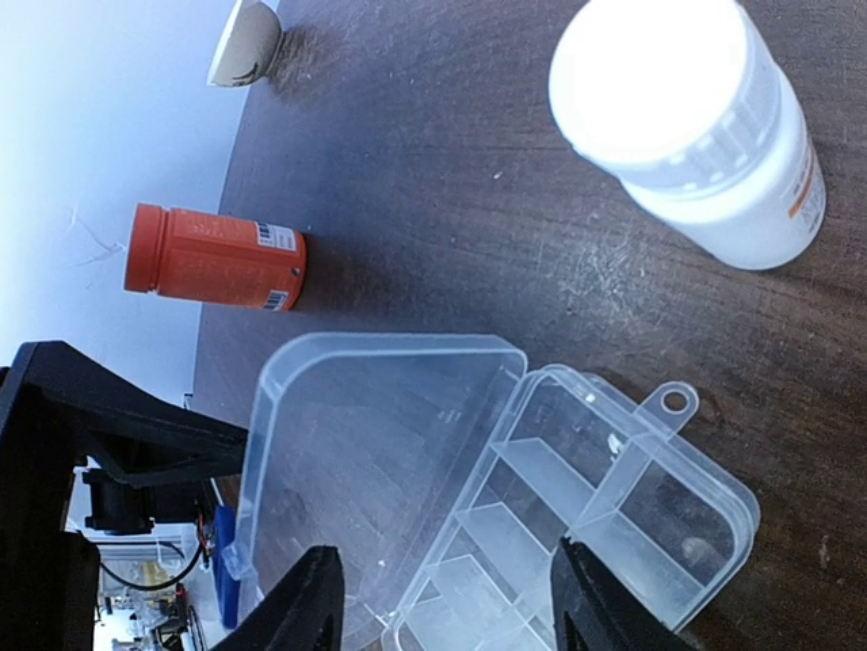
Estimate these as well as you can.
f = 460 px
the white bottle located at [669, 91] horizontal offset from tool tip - 2.4 cm to the right.
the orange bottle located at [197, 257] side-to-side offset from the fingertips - 13.5 cm to the left.
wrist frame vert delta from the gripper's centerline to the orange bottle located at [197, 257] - 2.9 cm up.
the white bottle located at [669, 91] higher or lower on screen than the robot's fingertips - Higher.
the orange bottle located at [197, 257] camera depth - 22.6 cm.
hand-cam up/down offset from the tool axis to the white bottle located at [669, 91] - 9.3 cm up.
